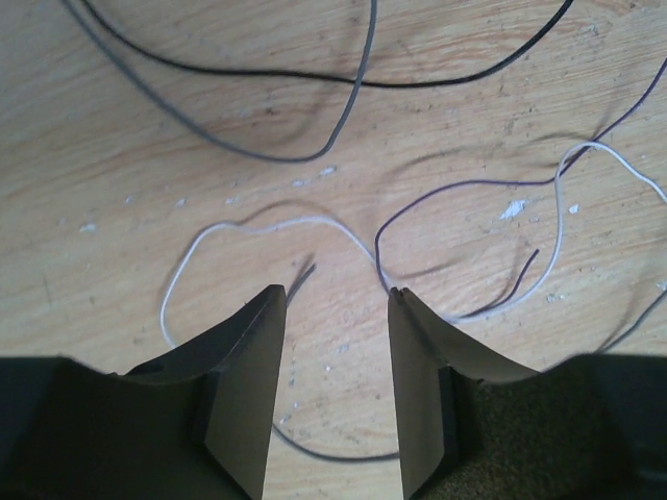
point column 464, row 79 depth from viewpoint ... 21 cm
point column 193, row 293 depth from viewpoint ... 23 cm
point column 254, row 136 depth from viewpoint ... 21 cm
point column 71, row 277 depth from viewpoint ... 23 cm
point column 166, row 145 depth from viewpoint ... 21 cm
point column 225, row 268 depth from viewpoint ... 23 cm
